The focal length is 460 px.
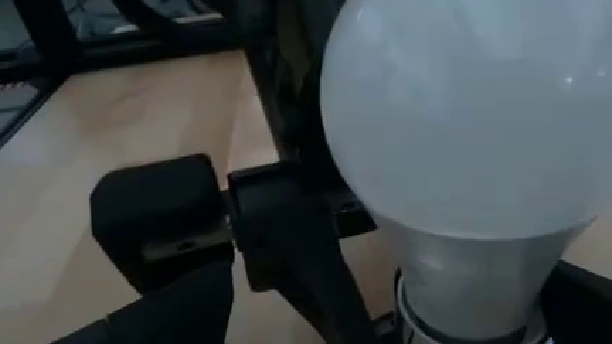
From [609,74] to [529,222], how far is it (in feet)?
0.078

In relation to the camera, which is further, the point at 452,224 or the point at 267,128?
the point at 267,128

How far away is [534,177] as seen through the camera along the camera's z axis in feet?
0.216

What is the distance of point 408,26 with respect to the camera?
2.74 inches

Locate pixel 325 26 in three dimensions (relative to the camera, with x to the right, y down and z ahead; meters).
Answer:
(0.005, -0.039, 0.125)

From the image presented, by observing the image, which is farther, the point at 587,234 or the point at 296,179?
the point at 587,234

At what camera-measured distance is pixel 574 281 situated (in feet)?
0.288

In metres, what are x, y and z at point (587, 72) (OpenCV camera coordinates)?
(0.039, -0.014, 0.062)

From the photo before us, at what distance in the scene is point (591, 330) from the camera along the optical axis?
0.081 metres

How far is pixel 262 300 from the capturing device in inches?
8.76

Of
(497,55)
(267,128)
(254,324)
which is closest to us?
(497,55)

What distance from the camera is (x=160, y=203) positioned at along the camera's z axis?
15.1cm

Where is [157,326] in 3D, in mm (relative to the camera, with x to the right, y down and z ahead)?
(-23, 24, 73)

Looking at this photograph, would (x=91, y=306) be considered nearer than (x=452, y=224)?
No

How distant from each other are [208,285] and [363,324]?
2.75 inches

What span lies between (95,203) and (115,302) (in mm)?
107

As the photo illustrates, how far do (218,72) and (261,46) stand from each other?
0.306 m

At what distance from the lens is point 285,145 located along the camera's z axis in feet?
0.590

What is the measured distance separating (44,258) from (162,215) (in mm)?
171

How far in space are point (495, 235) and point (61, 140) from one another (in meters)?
0.414

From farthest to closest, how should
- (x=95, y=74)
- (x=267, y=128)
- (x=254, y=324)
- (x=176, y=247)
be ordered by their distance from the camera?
(x=95, y=74), (x=267, y=128), (x=254, y=324), (x=176, y=247)

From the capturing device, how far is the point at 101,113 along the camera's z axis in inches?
17.55

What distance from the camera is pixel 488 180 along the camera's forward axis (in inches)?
2.67
